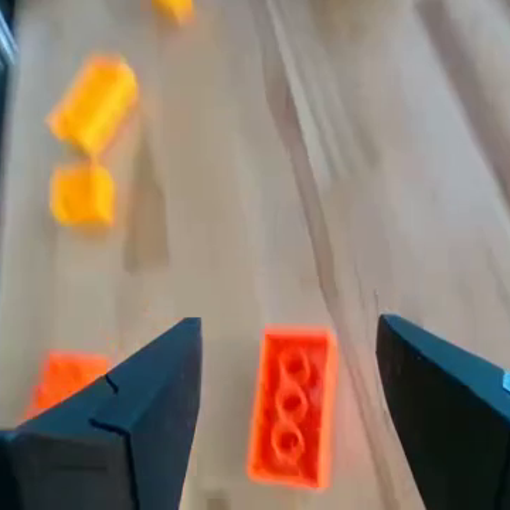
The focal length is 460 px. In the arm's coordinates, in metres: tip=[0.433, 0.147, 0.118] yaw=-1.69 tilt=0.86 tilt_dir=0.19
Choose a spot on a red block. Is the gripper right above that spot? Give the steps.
Red block: at (292, 405)
Spot straight below the gripper: (361, 403)
Offset right in the image ≈ -0.027 m
Offset up in the image ≈ -0.002 m
Image right, in the arm's axes = (cos(yaw), sin(yaw)) = (cos(-1.69), sin(-1.69)) = (-0.119, -0.993)
Image up, in the arm's axes = (-sin(yaw), cos(yaw)) = (0.993, -0.119)
Move = offset right × image right + offset up × image up = -0.027 × (-0.119, -0.993) + (-0.002) × (0.993, -0.119) = (0.001, 0.027) m
Target = tip + move = (0.433, 0.147) + (0.001, 0.027) = (0.434, 0.174) m
Length of the move = √(0.001² + 0.027²) = 0.027 m
Lined up (within 0.02 m)? 0.027 ≥ 0.02, so no
